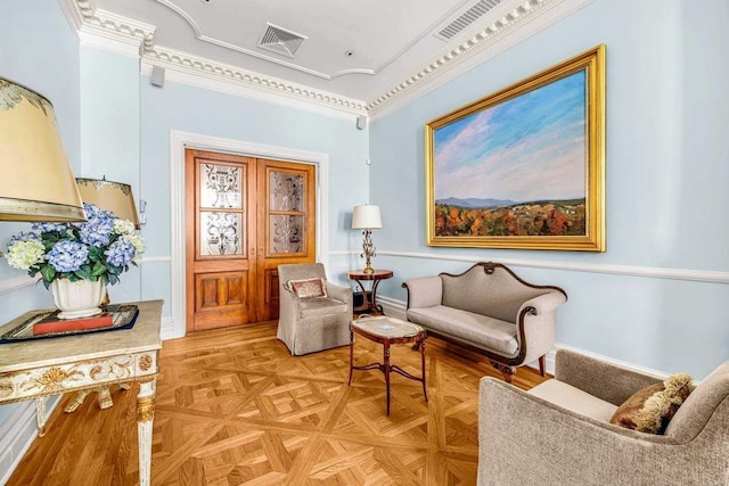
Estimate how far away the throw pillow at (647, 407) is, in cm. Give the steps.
Endpoints: (610, 422), (692, 378)
True span ≈ 27.0 cm
Span in the image = √((692 − 610)² + (422 − 378)²) = 93 px
Focal length ≈ 320 px
Distance = focal length × true span / span in the image = 320 × 27.0 / 93 = 92.9 cm
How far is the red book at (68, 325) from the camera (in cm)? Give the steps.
Endpoints: (32, 327), (113, 319)
True span ≈ 36.7 cm
Span in the image = √((113 − 32)² + (327 − 319)²) = 81 px
Distance = focal length × true span / span in the image = 320 × 36.7 / 81 = 145.0 cm
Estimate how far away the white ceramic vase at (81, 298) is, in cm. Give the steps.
Endpoints: (50, 289), (106, 289)
True span ≈ 26.7 cm
Span in the image = 106 − 50 = 56 px
Distance = focal length × true span / span in the image = 320 × 26.7 / 56 = 152.6 cm
